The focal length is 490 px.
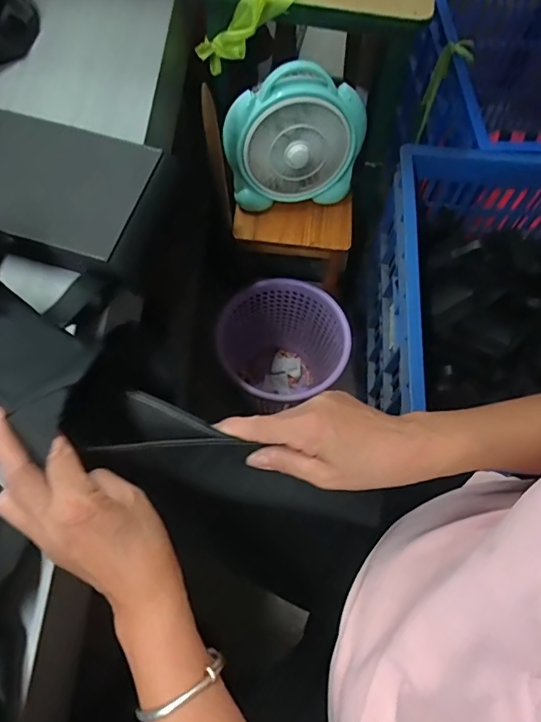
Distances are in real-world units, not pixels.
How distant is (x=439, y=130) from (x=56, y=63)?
2.800ft

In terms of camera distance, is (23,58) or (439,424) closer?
(439,424)

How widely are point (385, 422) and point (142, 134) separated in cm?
46.4

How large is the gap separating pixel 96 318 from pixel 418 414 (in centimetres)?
32.2

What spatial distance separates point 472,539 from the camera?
0.355 meters

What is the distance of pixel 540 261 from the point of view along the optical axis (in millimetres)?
1023

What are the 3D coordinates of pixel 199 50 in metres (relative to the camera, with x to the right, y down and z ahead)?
(-0.113, -0.497, 0.786)

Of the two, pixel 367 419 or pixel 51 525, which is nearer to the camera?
pixel 51 525

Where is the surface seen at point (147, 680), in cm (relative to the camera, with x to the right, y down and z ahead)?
(-7.9, 20.5, 31.6)

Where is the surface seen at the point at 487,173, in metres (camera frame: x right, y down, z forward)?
(0.431, -0.373, 0.976)

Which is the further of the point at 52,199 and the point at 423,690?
the point at 52,199

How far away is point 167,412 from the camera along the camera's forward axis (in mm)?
398

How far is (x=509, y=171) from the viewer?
0.976 meters

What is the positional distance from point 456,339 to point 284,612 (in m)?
0.631

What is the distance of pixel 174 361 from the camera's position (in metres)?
0.895

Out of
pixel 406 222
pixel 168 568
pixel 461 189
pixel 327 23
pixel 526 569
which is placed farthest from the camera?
pixel 461 189

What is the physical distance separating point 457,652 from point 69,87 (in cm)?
72.2

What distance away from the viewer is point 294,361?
1255 millimetres

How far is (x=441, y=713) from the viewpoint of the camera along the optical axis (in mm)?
271

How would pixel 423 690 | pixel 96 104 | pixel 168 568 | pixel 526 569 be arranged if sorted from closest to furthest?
pixel 526 569
pixel 423 690
pixel 168 568
pixel 96 104

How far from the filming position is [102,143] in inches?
21.35

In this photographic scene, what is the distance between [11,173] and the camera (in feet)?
1.705

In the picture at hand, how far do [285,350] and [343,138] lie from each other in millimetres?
563
